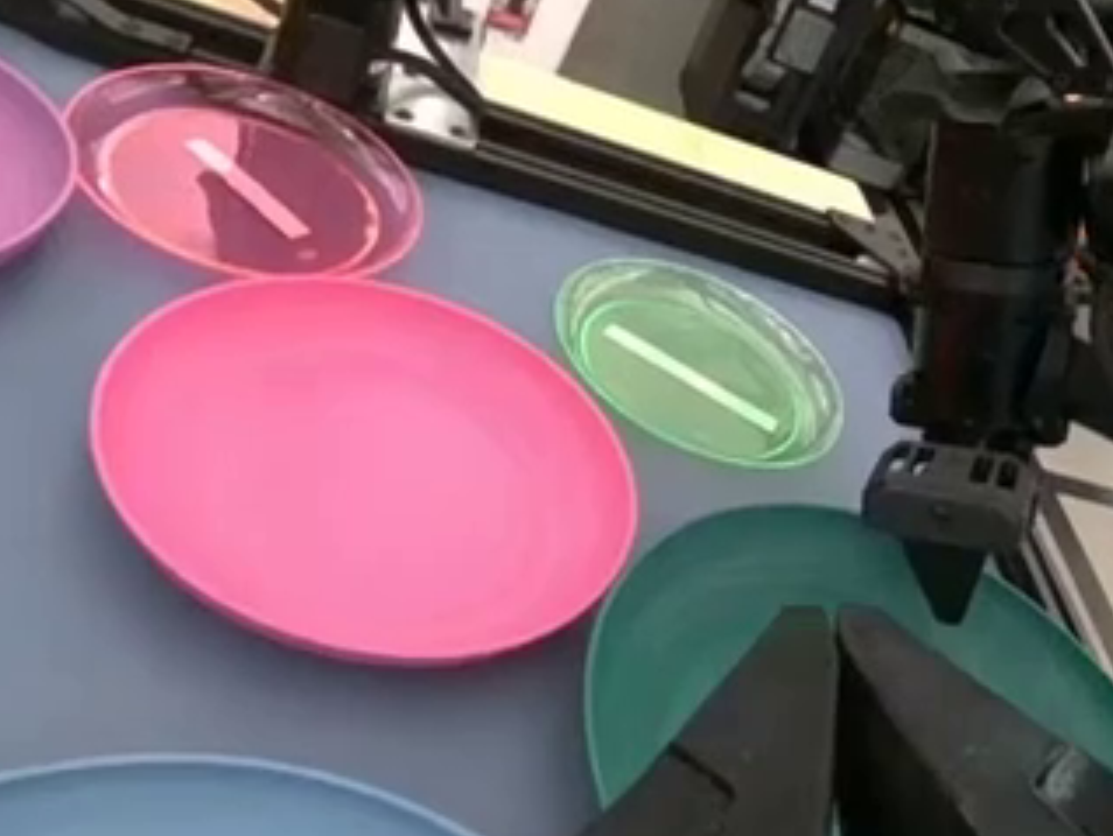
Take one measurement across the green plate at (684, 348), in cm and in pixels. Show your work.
Actual span ≈ 15.2 cm
Opposite edges: (562, 295), (837, 432)
Span in the image = √((837 − 562)² + (432 − 295)²) = 307 px
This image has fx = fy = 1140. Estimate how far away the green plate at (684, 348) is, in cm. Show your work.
Distance = focal length × actual span / span in the image = 1140 × 15.2 / 307 = 56.4 cm
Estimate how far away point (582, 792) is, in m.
0.364
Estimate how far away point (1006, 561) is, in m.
0.554
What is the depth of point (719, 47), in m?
2.850
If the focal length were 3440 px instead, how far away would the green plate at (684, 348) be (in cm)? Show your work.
Distance = focal length × actual span / span in the image = 3440 × 15.2 / 307 = 170.3 cm
